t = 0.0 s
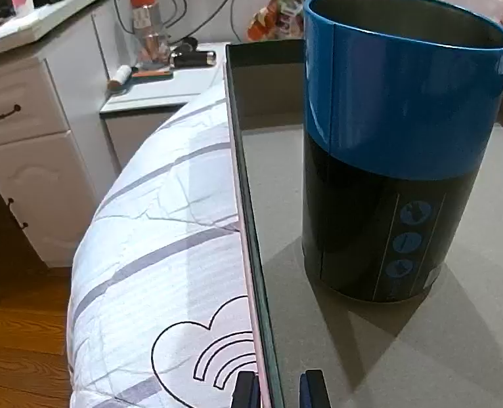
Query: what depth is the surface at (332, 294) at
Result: 6.6 in.
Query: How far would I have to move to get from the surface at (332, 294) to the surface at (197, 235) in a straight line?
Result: 2.8 in.
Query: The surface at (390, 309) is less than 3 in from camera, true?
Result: No.
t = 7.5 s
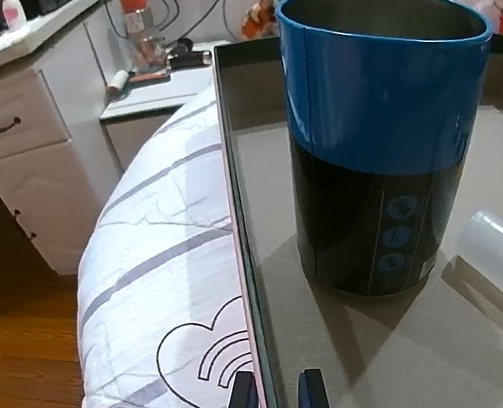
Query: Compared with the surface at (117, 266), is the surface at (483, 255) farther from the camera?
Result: No.
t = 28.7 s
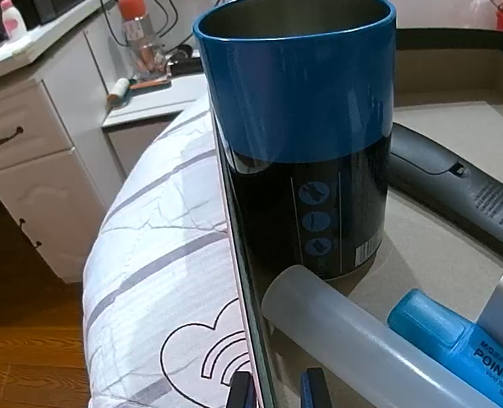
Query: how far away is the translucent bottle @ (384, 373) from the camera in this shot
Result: 4.7 in.
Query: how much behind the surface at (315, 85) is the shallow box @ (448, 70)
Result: 6.4 in.
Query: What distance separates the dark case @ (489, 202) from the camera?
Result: 7.0 in.
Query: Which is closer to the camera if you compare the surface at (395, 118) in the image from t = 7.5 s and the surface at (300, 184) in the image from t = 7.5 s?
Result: The surface at (395, 118) in the image from t = 7.5 s.
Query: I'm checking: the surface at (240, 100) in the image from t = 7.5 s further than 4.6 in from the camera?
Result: Yes.
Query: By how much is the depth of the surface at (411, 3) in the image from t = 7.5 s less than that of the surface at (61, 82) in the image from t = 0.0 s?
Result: 25.4 in.
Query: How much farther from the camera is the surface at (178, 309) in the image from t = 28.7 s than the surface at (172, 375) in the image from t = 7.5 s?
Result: 1.1 in.
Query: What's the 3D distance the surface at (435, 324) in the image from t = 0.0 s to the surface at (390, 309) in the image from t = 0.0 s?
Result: 0.8 in.
